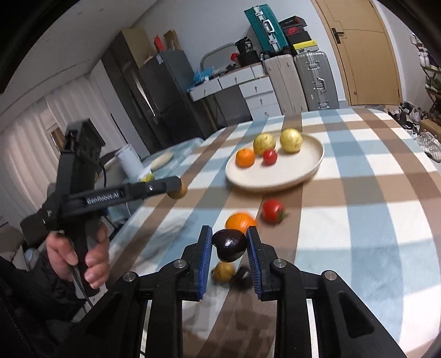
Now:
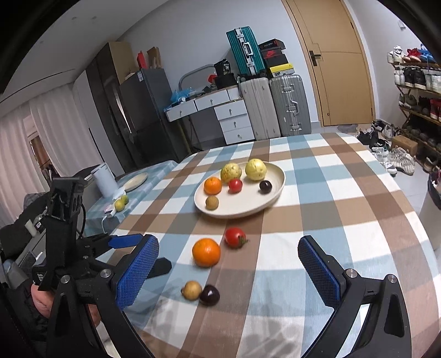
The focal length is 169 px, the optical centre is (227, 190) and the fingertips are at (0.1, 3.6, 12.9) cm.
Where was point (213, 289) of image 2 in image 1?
[248, 270]
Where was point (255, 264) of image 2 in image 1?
[296, 241]
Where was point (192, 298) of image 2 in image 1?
[224, 281]
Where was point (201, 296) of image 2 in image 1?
[235, 279]
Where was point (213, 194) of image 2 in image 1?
[245, 166]
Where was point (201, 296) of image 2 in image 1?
[235, 278]
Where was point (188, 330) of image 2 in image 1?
[217, 317]
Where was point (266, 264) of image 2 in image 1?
[308, 241]
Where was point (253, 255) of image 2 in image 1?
[294, 232]
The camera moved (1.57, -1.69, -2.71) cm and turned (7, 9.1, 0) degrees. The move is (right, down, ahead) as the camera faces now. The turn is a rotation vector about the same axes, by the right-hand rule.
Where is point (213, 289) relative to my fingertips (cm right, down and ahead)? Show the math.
Same point in image 1: (248, 270)
Lens distortion: too large to triangulate
Estimated depth ≈ 18.1 cm
Right of the camera ≈ -1.8 cm
Down from the camera ≈ 12.2 cm
From the fingertips = (right, down, depth) − fingertips = (-1.8, 12.2, 18.1) − (0.1, 3.6, 12.9) = (-1.9, 8.6, 5.2) cm
Between the fingers? no
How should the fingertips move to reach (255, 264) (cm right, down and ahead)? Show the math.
Same point in image 1: (296, 241)
Lens distortion: too large to triangulate
Estimated depth ≈ 21.6 cm
Right of the camera ≈ 3.8 cm
Down from the camera ≈ 10.3 cm
From the fingertips = (right, down, depth) − fingertips = (3.8, 10.3, 21.6) − (0.1, 3.6, 12.9) = (3.7, 6.7, 8.7) cm
Between the fingers? no
